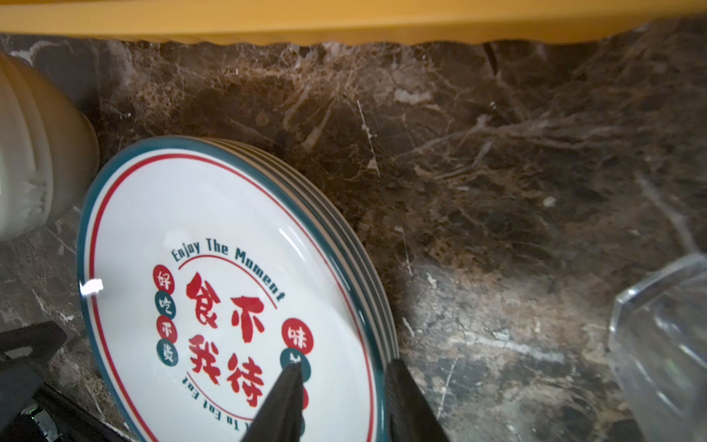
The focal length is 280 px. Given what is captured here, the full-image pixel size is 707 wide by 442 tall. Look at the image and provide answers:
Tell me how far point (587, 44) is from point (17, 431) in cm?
55.7

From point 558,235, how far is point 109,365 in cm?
26.1

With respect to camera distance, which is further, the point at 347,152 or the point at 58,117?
the point at 58,117

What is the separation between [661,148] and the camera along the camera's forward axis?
0.10 meters

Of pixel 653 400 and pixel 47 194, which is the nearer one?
pixel 653 400

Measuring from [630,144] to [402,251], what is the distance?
0.299ft

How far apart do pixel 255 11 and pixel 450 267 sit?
0.12m

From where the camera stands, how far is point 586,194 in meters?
0.11

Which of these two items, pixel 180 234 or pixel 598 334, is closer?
pixel 598 334

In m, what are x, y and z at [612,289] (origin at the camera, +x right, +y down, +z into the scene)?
(0.100, 0.025, 0.112)

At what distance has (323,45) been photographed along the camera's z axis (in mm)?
131

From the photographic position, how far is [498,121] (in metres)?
0.11

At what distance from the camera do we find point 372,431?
114 millimetres

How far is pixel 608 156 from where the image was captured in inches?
4.09

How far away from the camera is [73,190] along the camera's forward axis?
0.18m

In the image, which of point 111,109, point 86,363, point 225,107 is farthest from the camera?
point 86,363

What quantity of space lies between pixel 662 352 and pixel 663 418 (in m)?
0.03

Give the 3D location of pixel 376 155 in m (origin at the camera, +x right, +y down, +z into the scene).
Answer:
(0.011, -0.029, 0.133)

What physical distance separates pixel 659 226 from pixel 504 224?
0.05m

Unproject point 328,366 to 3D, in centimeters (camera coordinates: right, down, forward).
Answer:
(-1.1, 6.1, 12.7)

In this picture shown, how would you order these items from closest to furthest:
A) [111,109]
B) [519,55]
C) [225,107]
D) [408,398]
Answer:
[408,398]
[519,55]
[225,107]
[111,109]

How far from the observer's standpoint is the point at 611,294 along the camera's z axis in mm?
112

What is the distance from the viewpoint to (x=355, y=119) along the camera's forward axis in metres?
0.13
